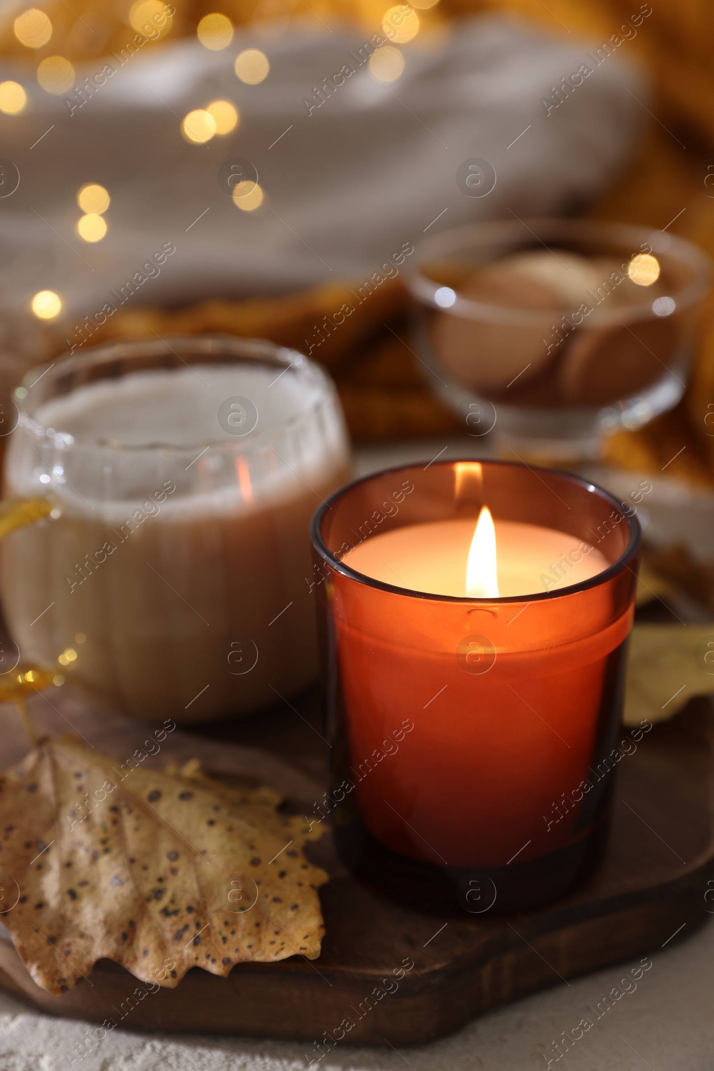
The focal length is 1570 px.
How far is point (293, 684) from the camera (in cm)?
43.2
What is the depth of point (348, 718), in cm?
35.6
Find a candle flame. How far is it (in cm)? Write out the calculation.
Position in the image: (483, 559)
Edges: (481, 598), (485, 506)
Apparent size = √((485 - 481)² + (598 - 506)²) = 92 px
Physical size ≈ 2.1 cm
Distance = focal length · physical size / apparent size = 1570 · 2.1 / 92 = 35.8 cm
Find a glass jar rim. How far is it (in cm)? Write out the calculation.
Position in the image: (471, 599)
Edges: (310, 538), (641, 541)
Apparent size = √((641 - 310)² + (541 - 538)²) = 331 px
Physical size ≈ 7.1 cm
Distance = focal length · physical size / apparent size = 1570 · 7.1 / 331 = 33.7 cm
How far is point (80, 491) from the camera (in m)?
0.404
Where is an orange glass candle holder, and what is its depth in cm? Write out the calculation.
Position in the image: (472, 693)
Edges: (469, 908), (479, 465)
Apparent size = √((479 - 469)² + (908 - 465)²) = 443 px
Physical size ≈ 9.8 cm
Distance = focal length · physical size / apparent size = 1570 · 9.8 / 443 = 34.7 cm
